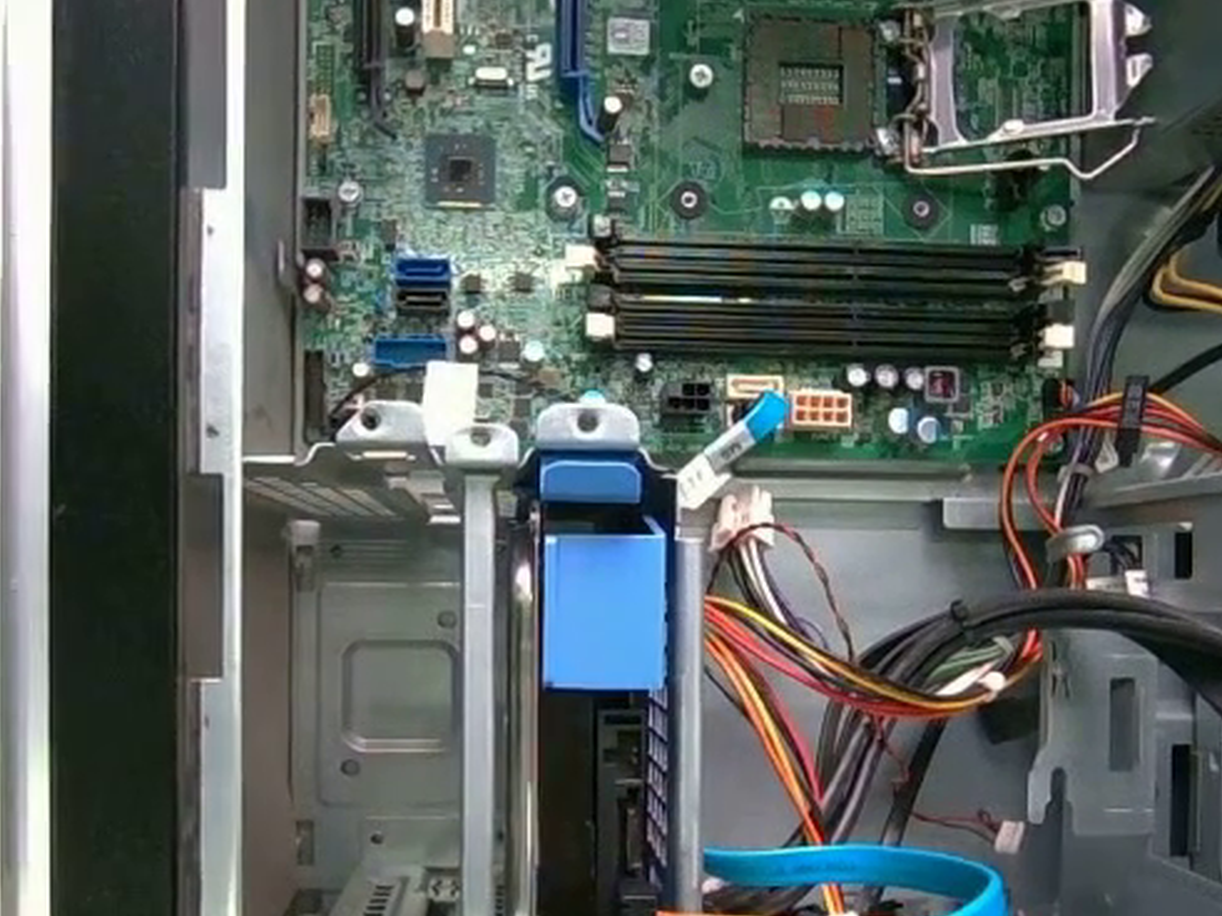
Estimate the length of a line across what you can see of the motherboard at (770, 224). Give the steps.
Physical size ≈ 24.4 cm
Edges: (302, 224), (1071, 224)
Size in the image = 1071 − 302 = 769 px
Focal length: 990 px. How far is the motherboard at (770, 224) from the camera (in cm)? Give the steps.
Depth = focal length × physical size / size in the image = 990 × 24.4 / 769 = 31.4 cm
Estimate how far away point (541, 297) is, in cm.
30.7
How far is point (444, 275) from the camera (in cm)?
29.9
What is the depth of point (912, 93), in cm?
31.3
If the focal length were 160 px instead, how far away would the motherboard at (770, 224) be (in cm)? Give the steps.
Depth = focal length × physical size / size in the image = 160 × 24.4 / 769 = 5.1 cm
